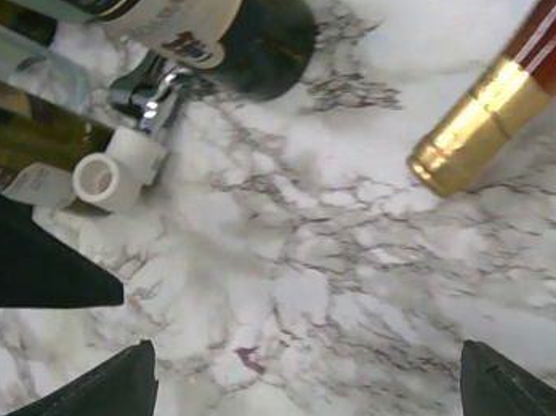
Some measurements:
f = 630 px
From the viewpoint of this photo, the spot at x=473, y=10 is 0.334m away.
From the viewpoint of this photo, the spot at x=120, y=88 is 0.480m away.
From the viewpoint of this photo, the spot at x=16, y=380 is 0.537m away.
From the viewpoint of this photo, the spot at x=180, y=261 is 0.437m away.
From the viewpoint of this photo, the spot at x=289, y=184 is 0.388m away.
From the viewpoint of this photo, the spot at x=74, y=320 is 0.503m away.
